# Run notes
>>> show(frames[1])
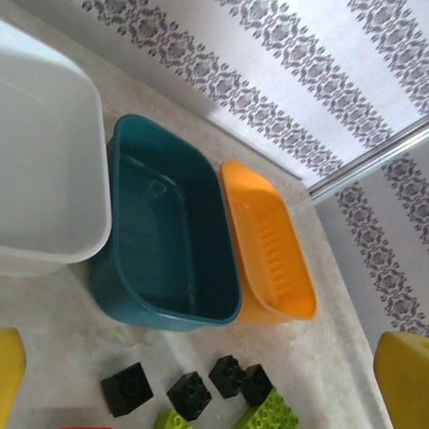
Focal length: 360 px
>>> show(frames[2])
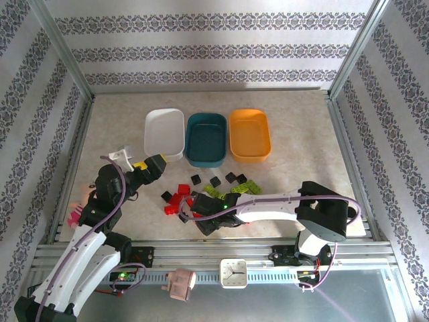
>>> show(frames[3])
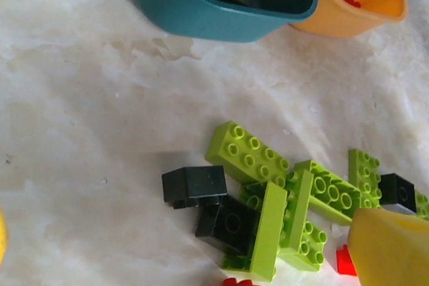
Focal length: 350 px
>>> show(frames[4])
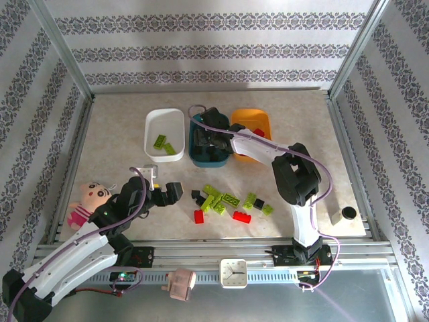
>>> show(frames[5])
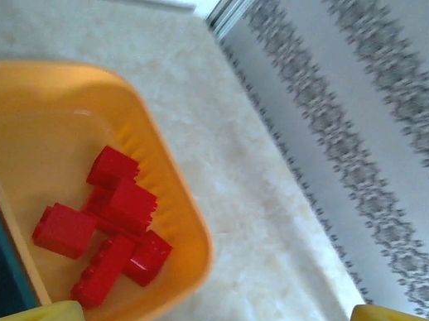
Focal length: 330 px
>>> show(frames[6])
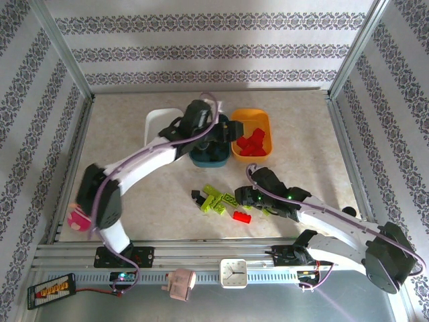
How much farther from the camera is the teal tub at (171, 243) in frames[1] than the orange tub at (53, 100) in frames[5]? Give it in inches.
4.6
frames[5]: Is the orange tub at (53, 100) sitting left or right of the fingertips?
left
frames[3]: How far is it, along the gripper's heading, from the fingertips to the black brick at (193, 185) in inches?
4.0
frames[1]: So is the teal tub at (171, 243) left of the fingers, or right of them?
left
